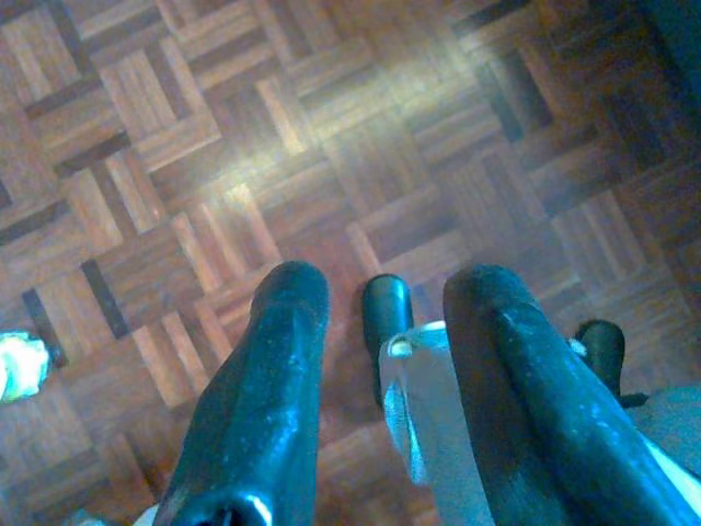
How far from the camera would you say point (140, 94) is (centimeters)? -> Approximately 68.0 cm.
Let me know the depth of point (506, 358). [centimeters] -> Around 6.7 cm.
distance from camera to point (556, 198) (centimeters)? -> It's 66.2 cm away.
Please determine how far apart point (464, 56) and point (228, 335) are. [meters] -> 0.557 m
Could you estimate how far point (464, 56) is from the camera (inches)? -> Around 26.4 in.
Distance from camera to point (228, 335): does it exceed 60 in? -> No
